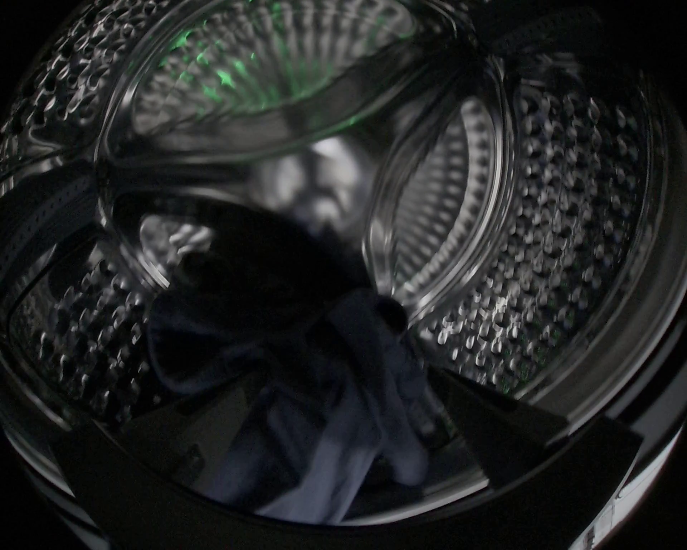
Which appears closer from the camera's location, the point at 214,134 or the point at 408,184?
the point at 214,134

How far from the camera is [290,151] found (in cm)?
12.4

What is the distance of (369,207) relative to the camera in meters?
0.161

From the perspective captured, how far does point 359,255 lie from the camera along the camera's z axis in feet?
0.614

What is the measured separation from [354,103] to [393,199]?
0.088 meters

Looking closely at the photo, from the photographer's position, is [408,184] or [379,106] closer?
[379,106]

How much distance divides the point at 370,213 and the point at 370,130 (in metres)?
0.071

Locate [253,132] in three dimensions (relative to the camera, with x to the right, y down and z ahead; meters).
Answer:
(-0.067, -0.108, 0.111)

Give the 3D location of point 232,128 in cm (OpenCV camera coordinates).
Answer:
(-8.6, -11.3, 10.7)

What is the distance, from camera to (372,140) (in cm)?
12.7

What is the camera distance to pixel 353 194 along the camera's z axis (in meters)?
0.152

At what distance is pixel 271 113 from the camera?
0.106 m

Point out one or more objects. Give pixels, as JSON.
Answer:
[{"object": "drum", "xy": [571, 237]}, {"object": "garment", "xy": [357, 430]}]

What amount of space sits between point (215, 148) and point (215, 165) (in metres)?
0.014

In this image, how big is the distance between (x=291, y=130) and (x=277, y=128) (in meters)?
0.011

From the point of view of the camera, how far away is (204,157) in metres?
0.114

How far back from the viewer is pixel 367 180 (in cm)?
14.6
